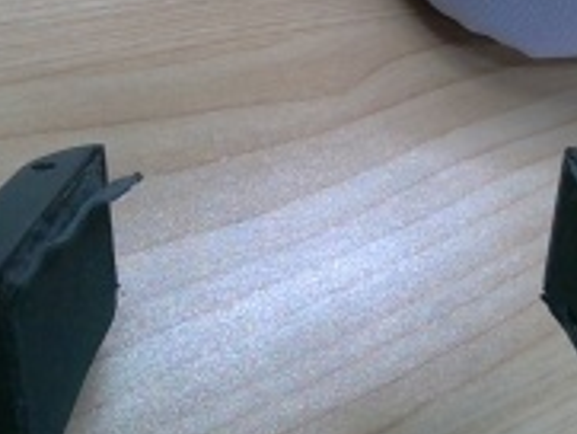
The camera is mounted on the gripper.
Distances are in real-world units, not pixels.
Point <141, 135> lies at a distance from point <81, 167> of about 5.1 centimetres.
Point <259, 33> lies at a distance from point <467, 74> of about 5.2 centimetres.
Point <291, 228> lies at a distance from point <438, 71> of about 6.0 centimetres.
